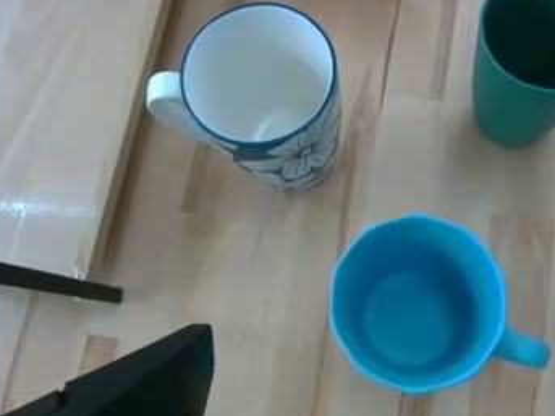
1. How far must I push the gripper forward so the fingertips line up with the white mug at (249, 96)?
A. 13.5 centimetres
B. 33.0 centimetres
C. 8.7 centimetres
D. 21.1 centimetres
D.
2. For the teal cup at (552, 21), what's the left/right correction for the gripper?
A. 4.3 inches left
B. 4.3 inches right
B.
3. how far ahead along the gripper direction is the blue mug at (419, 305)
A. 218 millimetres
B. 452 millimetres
A.
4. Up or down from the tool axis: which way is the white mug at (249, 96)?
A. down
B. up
B.
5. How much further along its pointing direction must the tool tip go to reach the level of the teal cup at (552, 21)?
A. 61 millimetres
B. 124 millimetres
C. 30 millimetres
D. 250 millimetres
D.
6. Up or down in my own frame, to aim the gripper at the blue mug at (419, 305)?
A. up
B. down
B.
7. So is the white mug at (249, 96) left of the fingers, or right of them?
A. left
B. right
A.
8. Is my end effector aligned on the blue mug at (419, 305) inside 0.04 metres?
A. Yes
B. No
B.
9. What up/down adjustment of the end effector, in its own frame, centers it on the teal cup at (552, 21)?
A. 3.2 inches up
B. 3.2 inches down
A.
